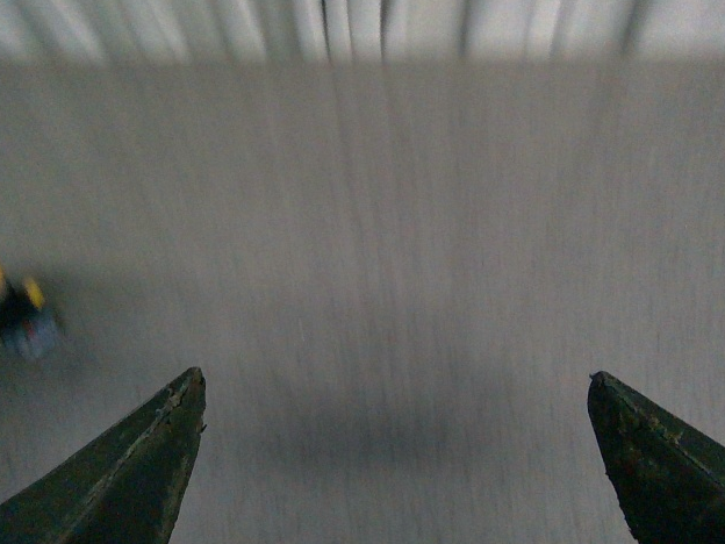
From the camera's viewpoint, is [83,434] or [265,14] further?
[265,14]

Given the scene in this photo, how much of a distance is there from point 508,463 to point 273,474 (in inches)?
5.19

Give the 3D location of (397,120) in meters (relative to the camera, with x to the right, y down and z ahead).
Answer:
(0.038, -0.161, 0.493)

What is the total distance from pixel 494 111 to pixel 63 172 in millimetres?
458

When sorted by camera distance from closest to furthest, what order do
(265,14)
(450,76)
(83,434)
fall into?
(83,434)
(450,76)
(265,14)

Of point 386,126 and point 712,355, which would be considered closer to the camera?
point 712,355

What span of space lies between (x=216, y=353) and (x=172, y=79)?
1.464ft

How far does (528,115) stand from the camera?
47.9cm

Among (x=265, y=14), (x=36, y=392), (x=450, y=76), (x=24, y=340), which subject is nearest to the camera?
(x=36, y=392)

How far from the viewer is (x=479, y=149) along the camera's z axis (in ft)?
1.466

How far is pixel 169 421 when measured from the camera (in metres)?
0.080

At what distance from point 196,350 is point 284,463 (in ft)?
0.349

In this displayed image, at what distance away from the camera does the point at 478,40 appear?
0.549 meters

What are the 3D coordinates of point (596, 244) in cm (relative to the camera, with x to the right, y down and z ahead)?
(18.0, -2.1, 35.5)

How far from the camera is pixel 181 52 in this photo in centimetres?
65.7

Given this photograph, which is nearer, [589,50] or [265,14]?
[589,50]

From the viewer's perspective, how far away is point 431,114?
495 mm

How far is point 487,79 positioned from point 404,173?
197 millimetres

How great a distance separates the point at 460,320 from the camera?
31.9 centimetres

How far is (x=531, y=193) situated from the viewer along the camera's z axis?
399 millimetres

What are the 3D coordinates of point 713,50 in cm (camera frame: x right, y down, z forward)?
(38.2, -24.1, 50.6)

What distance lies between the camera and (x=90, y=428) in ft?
0.945

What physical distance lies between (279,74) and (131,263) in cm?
32.7
